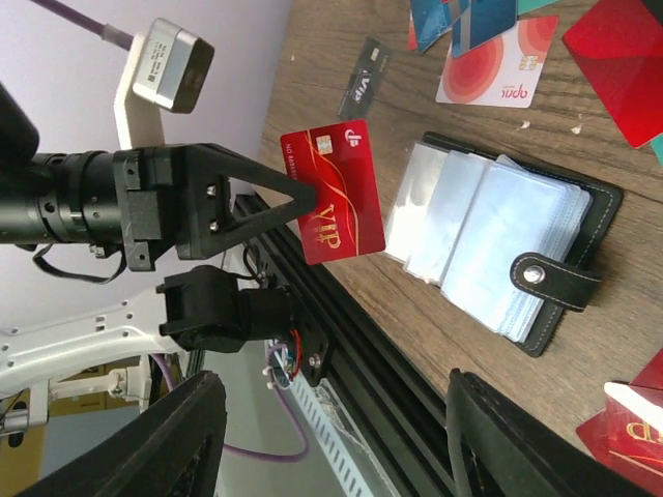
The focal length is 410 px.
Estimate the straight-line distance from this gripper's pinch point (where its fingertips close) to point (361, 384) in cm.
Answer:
30.7

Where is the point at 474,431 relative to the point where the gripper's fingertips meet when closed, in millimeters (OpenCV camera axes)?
(28, 2, -14)

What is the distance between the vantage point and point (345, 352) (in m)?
0.418

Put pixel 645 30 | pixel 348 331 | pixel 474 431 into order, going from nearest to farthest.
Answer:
pixel 474 431, pixel 645 30, pixel 348 331

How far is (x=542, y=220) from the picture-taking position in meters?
0.228

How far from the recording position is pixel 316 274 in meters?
0.475

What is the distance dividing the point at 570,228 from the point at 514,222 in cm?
3.2

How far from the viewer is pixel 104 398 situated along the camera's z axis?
375.4cm

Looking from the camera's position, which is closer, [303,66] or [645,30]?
[645,30]

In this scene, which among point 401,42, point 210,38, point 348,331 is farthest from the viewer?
point 210,38

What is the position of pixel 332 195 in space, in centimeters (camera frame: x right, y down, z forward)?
(0.2, -3.4, 25.7)

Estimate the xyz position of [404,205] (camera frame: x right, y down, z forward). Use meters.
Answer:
(0.059, -0.034, 0.316)

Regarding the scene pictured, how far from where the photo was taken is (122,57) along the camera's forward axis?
0.565m

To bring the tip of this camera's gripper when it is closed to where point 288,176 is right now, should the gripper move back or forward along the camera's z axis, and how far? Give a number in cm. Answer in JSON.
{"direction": "forward", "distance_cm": 15.1}

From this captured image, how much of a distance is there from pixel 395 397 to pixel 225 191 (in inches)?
8.96

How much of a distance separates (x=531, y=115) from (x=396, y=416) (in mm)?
254

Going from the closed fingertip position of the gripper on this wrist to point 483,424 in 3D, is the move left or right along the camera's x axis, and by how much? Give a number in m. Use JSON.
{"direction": "right", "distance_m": 0.028}

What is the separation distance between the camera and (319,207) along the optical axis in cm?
26.0

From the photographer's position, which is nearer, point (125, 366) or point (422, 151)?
point (422, 151)

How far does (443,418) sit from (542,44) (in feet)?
0.873

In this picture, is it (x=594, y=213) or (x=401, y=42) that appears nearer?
(x=594, y=213)

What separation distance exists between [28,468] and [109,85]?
11.861 feet

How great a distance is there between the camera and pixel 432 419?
1.039 ft

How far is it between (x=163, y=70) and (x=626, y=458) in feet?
1.007

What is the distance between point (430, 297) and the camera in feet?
1.043

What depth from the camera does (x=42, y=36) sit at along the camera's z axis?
518mm

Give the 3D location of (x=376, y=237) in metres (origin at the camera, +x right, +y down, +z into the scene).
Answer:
(0.031, -0.007, 0.266)
